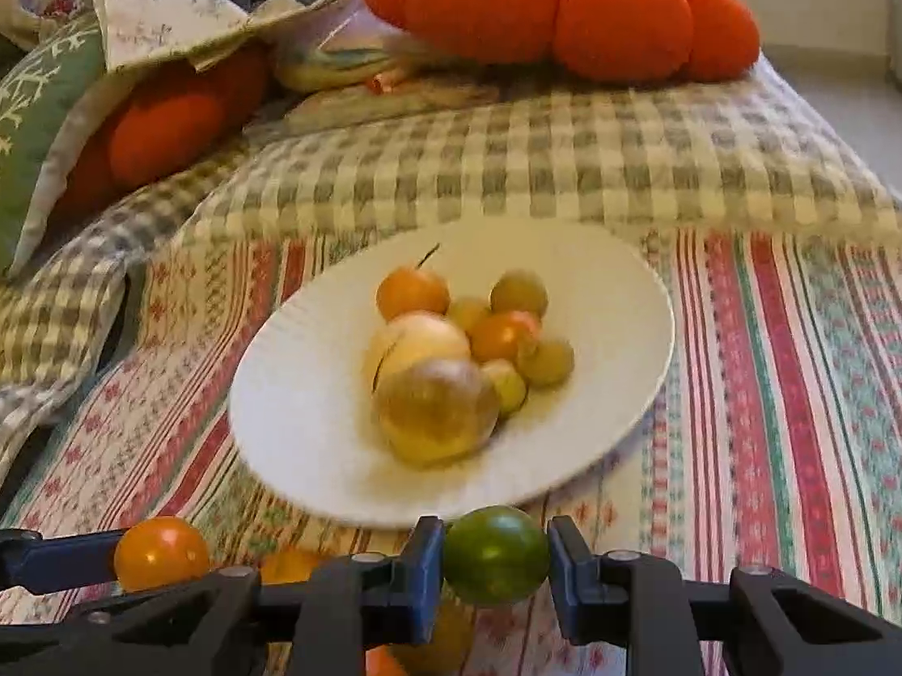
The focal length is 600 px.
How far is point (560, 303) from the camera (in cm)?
30.7
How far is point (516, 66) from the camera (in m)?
0.511
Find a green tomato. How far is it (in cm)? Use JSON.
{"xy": [497, 551], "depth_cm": 13.0}
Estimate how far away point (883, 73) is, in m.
1.650
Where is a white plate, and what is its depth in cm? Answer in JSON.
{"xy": [303, 424], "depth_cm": 27.7}
